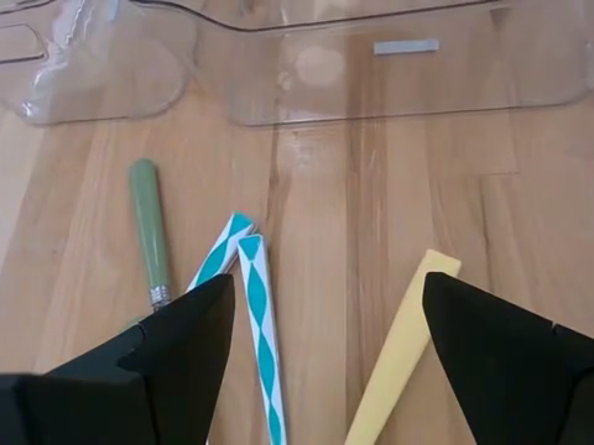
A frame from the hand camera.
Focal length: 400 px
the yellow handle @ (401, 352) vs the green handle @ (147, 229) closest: The yellow handle.
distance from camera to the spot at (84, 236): 261 millimetres.
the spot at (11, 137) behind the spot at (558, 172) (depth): 96 millimetres.
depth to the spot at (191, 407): 76 millimetres.
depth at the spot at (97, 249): 256 millimetres.
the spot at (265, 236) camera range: 235 millimetres.
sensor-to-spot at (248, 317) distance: 218 millimetres.
